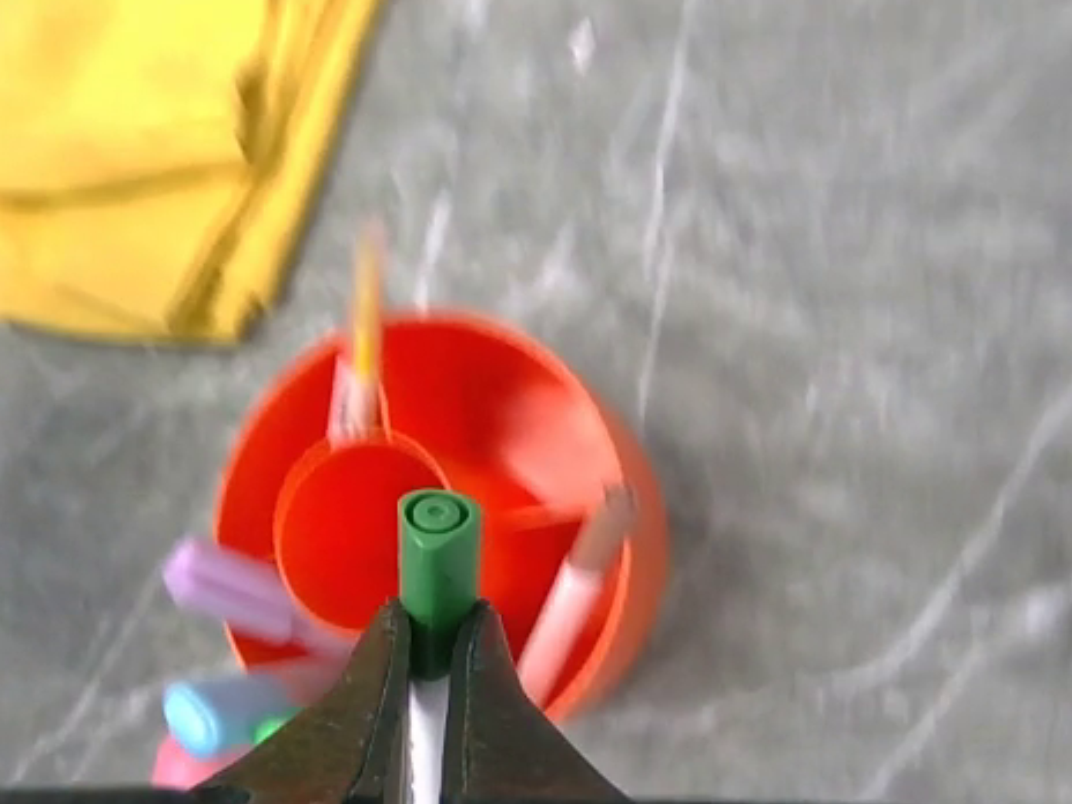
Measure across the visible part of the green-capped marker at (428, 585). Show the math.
True size ~ 1.1 cm
Edges: (400, 585), (477, 585)
Size in pixels = 477 - 400 = 77 px
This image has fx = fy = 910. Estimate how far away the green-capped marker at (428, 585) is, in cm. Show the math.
Depth = focal length * true size / size in pixels = 910 * 1.1 / 77 = 13.0 cm
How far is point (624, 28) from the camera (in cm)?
39.1
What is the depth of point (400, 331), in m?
0.298
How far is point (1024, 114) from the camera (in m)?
0.327
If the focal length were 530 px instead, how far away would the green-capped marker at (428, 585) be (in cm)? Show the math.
Depth = focal length * true size / size in pixels = 530 * 1.1 / 77 = 7.6 cm
